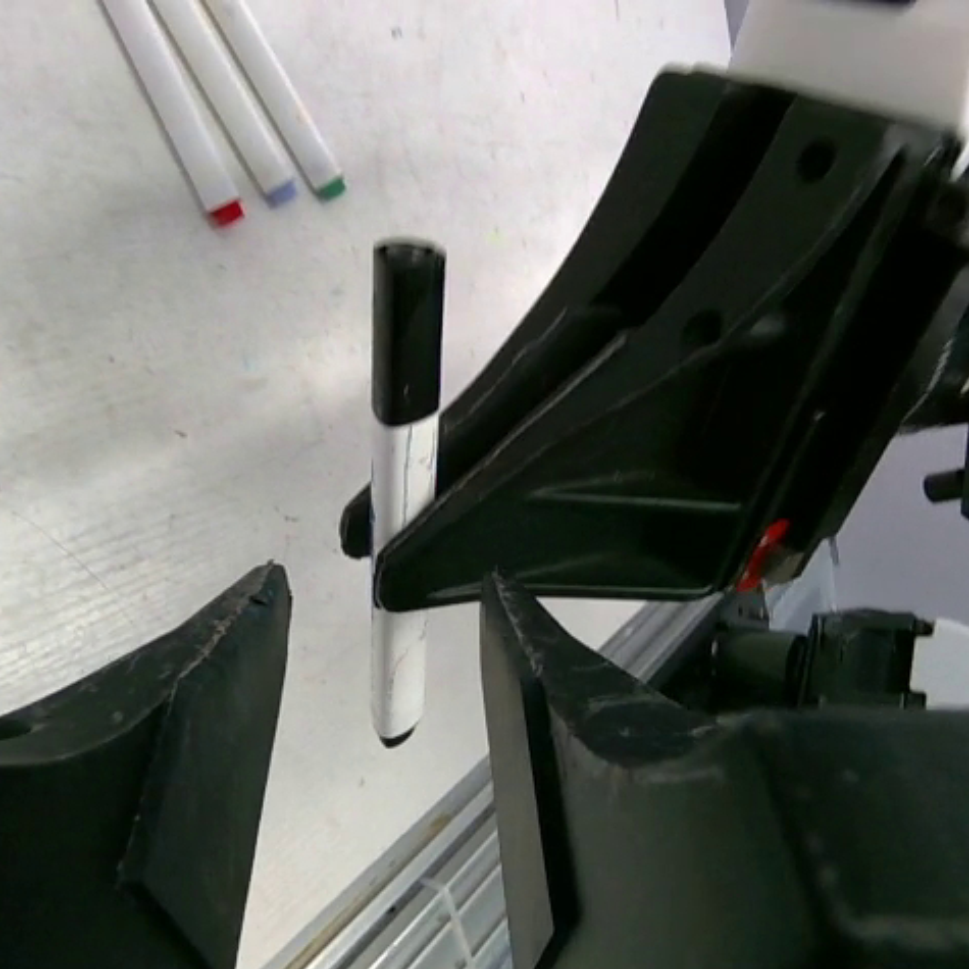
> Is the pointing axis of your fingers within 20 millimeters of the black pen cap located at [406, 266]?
nope
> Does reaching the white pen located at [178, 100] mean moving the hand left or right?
left
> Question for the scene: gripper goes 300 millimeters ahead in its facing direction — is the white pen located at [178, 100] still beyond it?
nope
